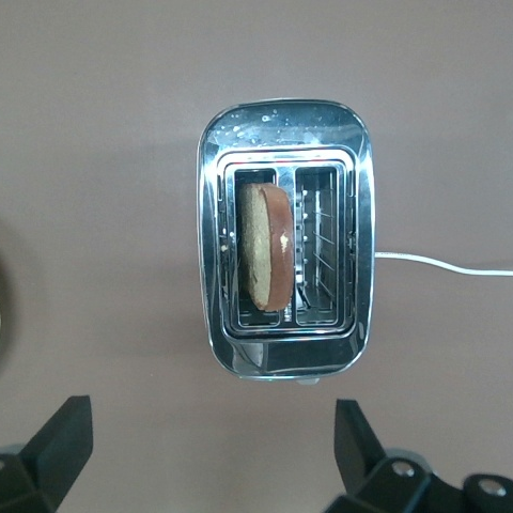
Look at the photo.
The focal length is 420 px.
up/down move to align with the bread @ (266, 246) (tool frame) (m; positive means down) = -0.050
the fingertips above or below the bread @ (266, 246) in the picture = below
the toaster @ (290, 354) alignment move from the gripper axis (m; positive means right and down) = (+0.053, +0.052)
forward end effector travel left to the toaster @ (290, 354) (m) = 0.207
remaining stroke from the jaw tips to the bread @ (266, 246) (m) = 0.164
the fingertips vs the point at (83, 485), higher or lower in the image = higher
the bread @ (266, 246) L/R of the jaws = right
